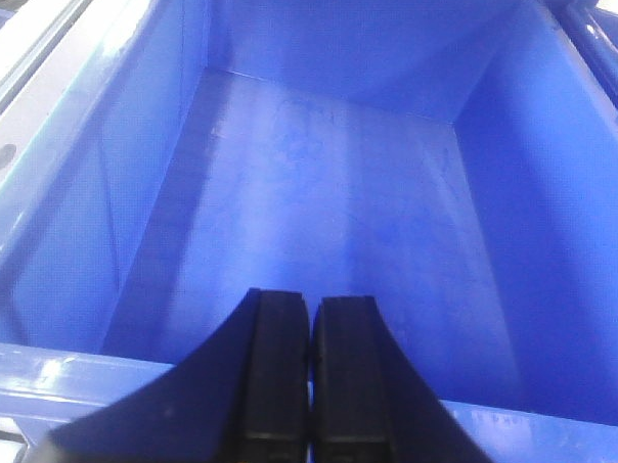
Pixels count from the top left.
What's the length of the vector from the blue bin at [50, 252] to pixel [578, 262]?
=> Close to 33.6cm.
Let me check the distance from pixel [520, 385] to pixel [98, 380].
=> Close to 33.5cm.
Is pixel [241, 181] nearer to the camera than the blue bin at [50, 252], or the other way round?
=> The blue bin at [50, 252] is in front.
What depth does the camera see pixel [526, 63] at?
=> I'd estimate 47.9cm.
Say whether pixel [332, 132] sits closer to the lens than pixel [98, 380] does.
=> Nope
